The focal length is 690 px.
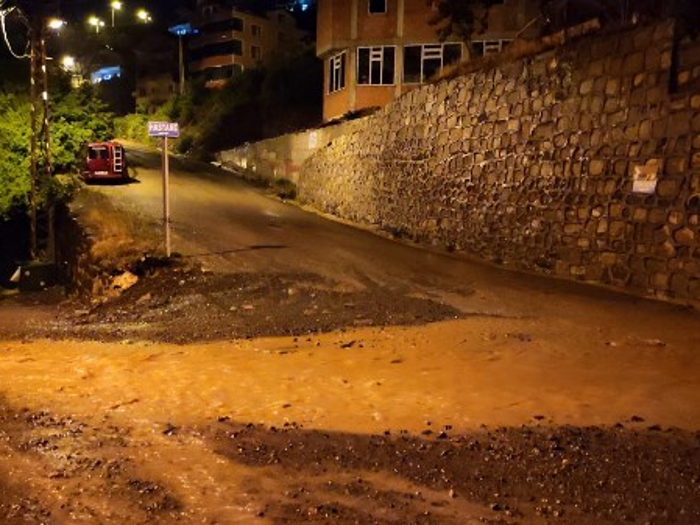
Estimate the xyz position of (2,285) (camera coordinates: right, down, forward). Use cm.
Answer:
(-1064, 72, 2184)

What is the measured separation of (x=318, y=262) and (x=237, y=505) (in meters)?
11.0

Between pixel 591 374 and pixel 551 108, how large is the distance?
28.1ft

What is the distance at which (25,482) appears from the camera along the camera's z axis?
524cm

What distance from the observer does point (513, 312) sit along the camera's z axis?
1114 cm

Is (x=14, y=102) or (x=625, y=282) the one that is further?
(x=14, y=102)

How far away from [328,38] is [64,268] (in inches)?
749

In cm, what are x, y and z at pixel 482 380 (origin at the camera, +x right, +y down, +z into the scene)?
(145, 130, 753)

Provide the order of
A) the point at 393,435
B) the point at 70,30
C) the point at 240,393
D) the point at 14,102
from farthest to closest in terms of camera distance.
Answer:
1. the point at 70,30
2. the point at 14,102
3. the point at 240,393
4. the point at 393,435

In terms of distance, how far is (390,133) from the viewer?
69.7 ft

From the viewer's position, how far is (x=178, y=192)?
2570cm

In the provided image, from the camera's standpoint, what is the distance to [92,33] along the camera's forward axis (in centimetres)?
7632

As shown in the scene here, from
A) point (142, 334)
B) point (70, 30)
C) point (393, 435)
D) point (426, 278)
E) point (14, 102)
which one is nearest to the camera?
point (393, 435)

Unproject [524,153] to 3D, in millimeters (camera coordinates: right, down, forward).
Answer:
(3910, -2443, 15336)

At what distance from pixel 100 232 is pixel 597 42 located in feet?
40.3

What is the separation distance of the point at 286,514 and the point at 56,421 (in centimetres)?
312

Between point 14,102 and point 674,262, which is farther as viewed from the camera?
point 14,102

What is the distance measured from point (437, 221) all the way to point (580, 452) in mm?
13482

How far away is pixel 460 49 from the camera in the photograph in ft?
104

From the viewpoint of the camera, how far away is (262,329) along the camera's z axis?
10.7m

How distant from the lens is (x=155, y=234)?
17.2m

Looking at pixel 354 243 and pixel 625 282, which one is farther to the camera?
pixel 354 243

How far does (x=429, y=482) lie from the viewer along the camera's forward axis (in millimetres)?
4923
